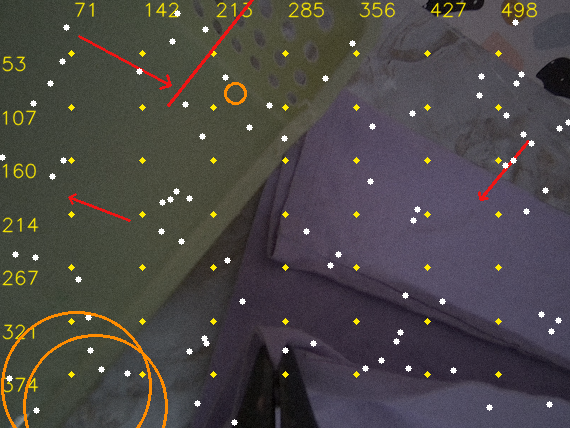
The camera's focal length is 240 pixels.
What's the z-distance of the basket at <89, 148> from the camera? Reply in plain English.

From the viewpoint of this photo, the basket at <89, 148> is 0.137 m away.

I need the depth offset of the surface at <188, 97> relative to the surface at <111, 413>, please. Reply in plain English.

Relative to the surface at <111, 413>, the surface at <188, 97> is further back by 0.042 m.

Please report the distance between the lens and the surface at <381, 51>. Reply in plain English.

As far as I can tell, the surface at <381, 51> is 0.210 m from the camera.

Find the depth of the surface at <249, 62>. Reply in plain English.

In camera coordinates, the surface at <249, 62> has a depth of 0.152 m.

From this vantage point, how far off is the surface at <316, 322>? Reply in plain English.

Looking through the camera, the surface at <316, 322> is about 0.150 m away.

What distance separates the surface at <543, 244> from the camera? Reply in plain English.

The distance from the camera to the surface at <543, 244> is 0.210 m.

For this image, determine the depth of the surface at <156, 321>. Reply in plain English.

The estimated depth of the surface at <156, 321> from the camera is 0.128 m.

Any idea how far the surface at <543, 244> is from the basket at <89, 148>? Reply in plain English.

The estimated distance from the basket at <89, 148> to the surface at <543, 244> is 0.346 m.

